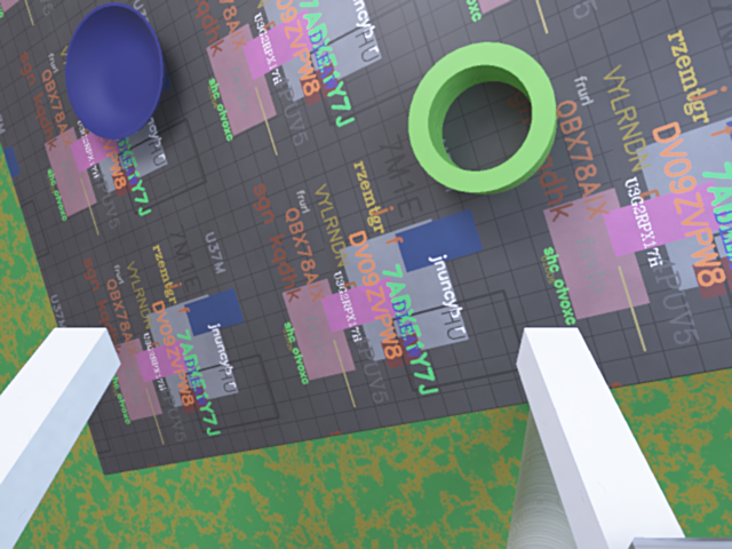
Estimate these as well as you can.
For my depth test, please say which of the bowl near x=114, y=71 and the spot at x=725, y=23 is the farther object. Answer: The bowl near x=114, y=71
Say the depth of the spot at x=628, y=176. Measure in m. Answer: 0.374 m
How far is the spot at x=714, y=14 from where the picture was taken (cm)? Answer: 34.3 cm
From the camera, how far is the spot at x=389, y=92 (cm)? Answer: 43.4 cm
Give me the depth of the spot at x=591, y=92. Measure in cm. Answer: 37.6 cm
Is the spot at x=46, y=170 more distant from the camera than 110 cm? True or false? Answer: False
